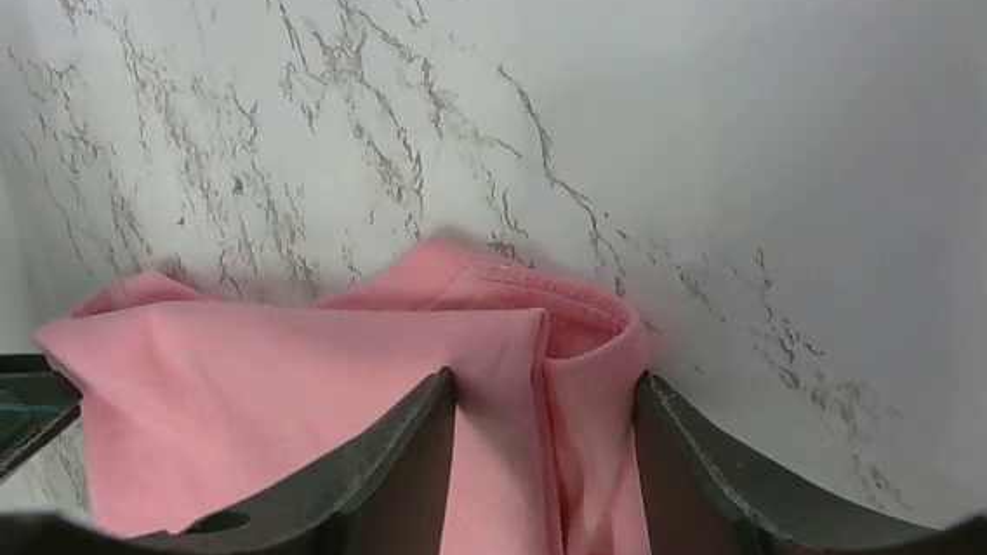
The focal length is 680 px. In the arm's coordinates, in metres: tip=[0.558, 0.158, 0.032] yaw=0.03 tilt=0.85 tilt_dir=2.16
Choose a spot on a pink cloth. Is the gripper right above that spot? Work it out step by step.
Pink cloth: at (214, 397)
Going straight down, the gripper lands at: (544, 390)
Offset right in the picture ≈ -0.116 m
Offset up in the picture ≈ -0.020 m
Picture right, in the arm's axes = (cos(yaw), sin(yaw)) = (cos(0.03), sin(0.03)) = (1.000, 0.030)
Picture up, in the arm's axes = (-sin(yaw), cos(yaw)) = (-0.030, 1.000)
Move = offset right × picture right + offset up × picture up = -0.116 × (1.000, 0.030) + (-0.020) × (-0.030, 1.000) = (-0.115, -0.023) m
Target = tip + move = (0.558, 0.158) + (-0.115, -0.023) = (0.443, 0.135) m
Length of the move = √((-0.115)² + (-0.023)²) = 0.117 m
Lined up (within 0.02 m)? 0.117 ≥ 0.02, so no
